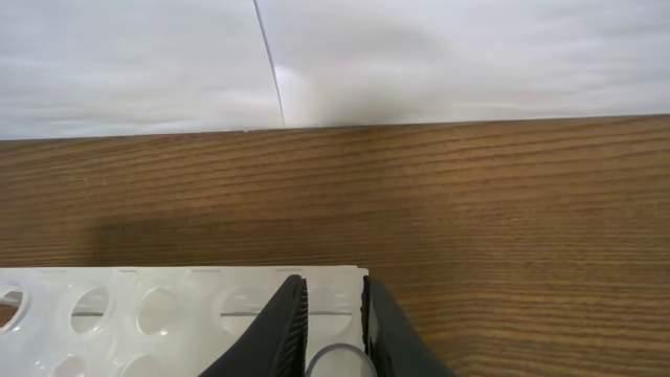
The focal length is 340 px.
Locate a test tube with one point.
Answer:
(335, 362)

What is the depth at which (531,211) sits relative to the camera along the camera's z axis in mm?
237

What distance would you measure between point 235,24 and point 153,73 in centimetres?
7.4

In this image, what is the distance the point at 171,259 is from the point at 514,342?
0.220 m

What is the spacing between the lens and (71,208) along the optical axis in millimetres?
252

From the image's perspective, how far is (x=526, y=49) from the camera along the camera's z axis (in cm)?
21.7

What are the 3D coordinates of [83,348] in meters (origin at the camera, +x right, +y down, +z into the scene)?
(-0.090, 0.056, 0.121)

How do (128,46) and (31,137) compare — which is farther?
(31,137)

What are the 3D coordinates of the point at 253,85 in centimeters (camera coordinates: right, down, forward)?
(-5.7, -7.5, 24.0)

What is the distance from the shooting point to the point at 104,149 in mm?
279

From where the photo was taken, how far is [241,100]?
0.252 m

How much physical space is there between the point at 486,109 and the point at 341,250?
0.516ft

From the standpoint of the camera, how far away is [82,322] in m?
0.128

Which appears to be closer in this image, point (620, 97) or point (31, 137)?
point (620, 97)

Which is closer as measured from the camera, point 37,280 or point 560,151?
point 37,280

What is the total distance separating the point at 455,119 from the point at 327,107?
0.342 feet

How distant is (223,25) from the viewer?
20.1 cm

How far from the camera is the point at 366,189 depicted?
0.251 m

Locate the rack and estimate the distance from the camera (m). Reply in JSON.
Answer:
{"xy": [251, 288], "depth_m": 0.125}
